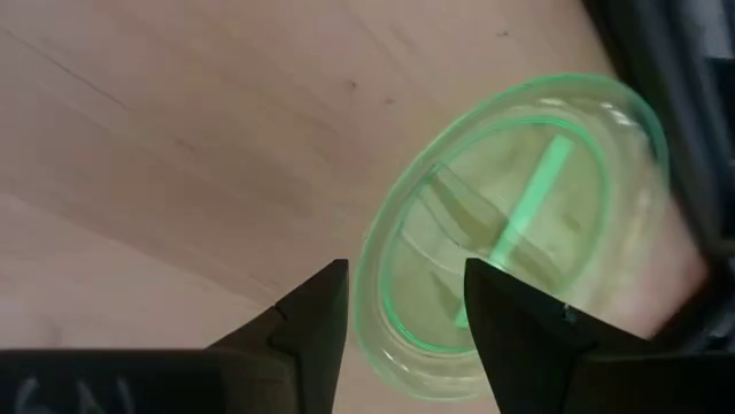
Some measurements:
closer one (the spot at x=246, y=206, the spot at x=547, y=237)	the spot at x=246, y=206
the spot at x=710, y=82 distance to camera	0.146 m
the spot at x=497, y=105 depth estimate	0.130 m
